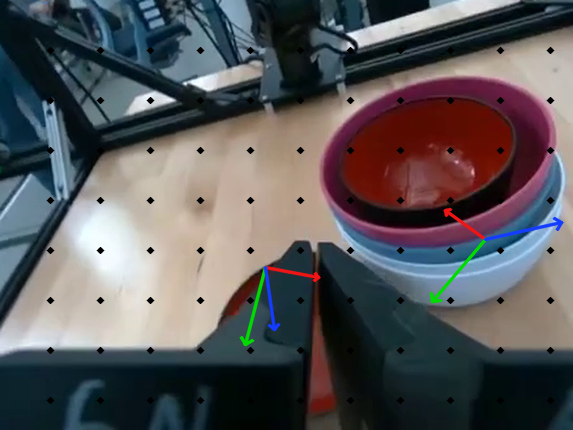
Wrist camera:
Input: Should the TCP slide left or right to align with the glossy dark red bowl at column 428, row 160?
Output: right
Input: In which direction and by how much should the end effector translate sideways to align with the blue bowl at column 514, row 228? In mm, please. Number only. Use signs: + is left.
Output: -123
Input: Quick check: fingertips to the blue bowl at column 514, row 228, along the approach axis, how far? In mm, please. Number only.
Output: 120
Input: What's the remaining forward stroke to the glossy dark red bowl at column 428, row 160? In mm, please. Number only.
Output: 220
